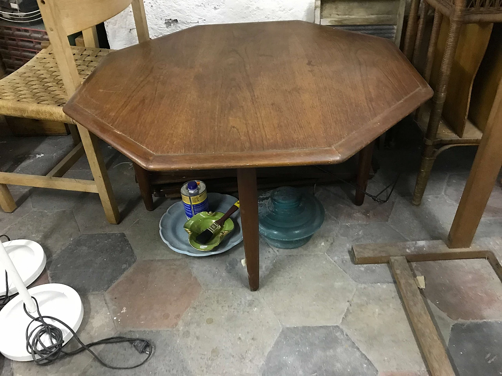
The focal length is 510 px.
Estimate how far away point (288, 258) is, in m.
1.556
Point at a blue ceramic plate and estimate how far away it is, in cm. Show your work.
Pixel: (180, 235)
Edge pixels: (160, 233), (240, 219)
Size in the image = sqrt((240 - 160)**2 + (233 - 219)**2) = 81 px
Physical size ~ 25.6 cm
Distance = focal length * physical size / size in the image = 510 * 25.6 / 81 = 161.2 cm
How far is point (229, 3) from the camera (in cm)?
178.7
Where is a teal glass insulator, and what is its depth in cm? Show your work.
Pixel: (290, 217)
Edge pixels: (259, 232), (320, 203)
Size in the image = sqrt((320 - 259)**2 + (232 - 203)**2) = 68 px
Physical size ~ 20.6 cm
Distance = focal length * physical size / size in the image = 510 * 20.6 / 68 = 154.5 cm
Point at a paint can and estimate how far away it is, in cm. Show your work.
Pixel: (194, 198)
Edge pixels: (194, 180), (195, 214)
Size in the image = sqrt((195 - 194)**2 + (214 - 180)**2) = 34 px
Physical size ~ 10.8 cm
Distance = focal length * physical size / size in the image = 510 * 10.8 / 34 = 162.0 cm
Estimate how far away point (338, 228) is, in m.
1.654
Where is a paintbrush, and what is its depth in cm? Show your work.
Pixel: (216, 225)
Edge pixels: (197, 243), (238, 203)
Size in the image = sqrt((238 - 197)**2 + (243 - 203)**2) = 57 px
Physical size ~ 17.0 cm
Distance = focal length * physical size / size in the image = 510 * 17.0 / 57 = 152.1 cm
